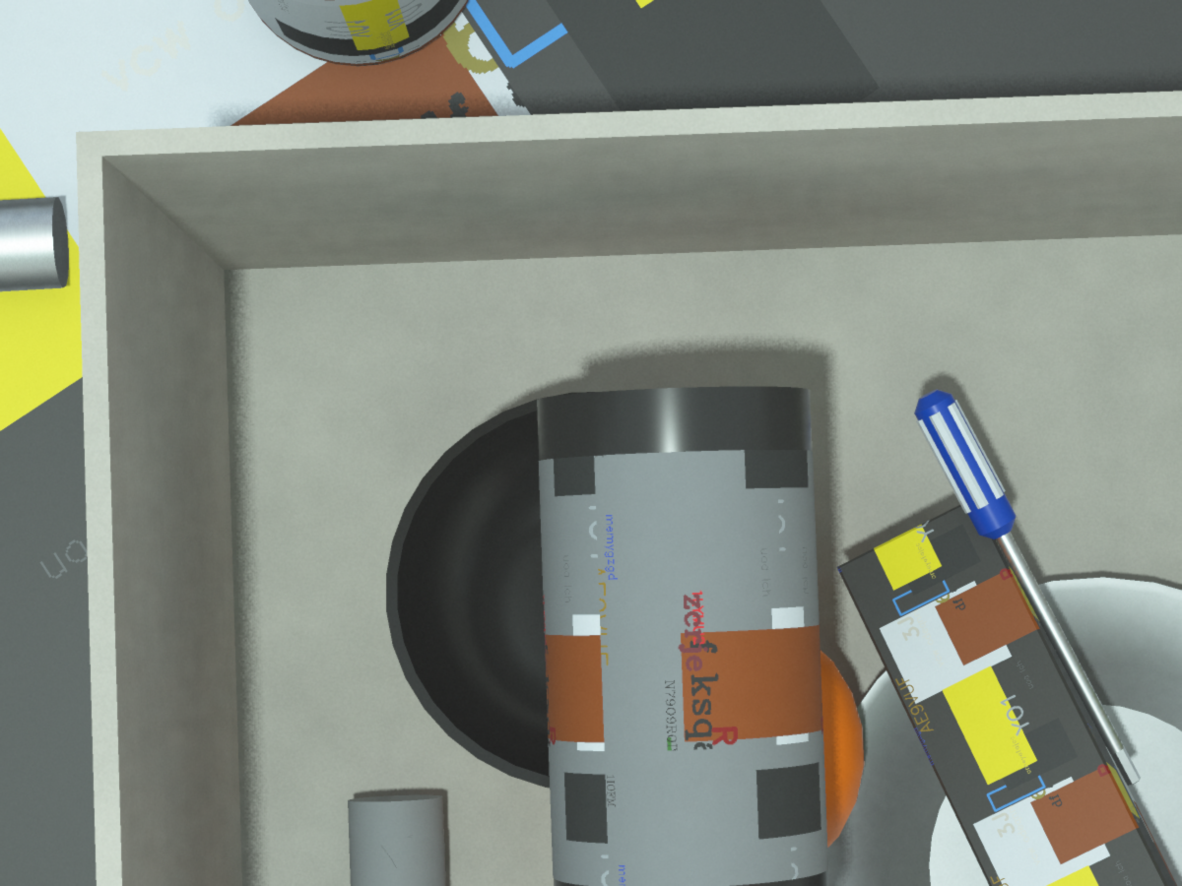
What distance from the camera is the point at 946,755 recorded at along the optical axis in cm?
79.0

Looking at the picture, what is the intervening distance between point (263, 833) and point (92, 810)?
0.05 meters

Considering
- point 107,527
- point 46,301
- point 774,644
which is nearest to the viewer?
point 107,527

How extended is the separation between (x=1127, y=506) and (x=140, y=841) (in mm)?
333

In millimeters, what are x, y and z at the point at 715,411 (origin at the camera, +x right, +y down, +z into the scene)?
(29, -7, 684)

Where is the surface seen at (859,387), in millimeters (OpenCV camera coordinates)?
(79, -16, 864)

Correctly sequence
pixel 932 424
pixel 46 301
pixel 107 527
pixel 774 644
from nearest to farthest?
pixel 107 527 < pixel 774 644 < pixel 932 424 < pixel 46 301

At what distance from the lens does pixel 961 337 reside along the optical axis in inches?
34.03

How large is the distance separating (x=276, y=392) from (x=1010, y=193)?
0.758ft

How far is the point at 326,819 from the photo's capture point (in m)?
0.86

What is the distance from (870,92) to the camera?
0.87 metres

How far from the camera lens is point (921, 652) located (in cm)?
79.8

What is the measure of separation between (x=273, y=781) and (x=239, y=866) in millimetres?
27

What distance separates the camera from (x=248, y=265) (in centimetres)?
85.6

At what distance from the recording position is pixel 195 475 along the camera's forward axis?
78.5 centimetres

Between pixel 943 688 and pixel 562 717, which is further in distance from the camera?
pixel 943 688

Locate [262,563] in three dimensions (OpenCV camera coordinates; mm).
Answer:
(-97, 36, 860)

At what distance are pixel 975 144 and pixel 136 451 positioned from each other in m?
0.21

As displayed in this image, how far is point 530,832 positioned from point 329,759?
2.47 inches

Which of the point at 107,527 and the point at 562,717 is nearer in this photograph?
the point at 107,527

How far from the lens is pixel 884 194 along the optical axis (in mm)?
757

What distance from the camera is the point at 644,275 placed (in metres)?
0.86
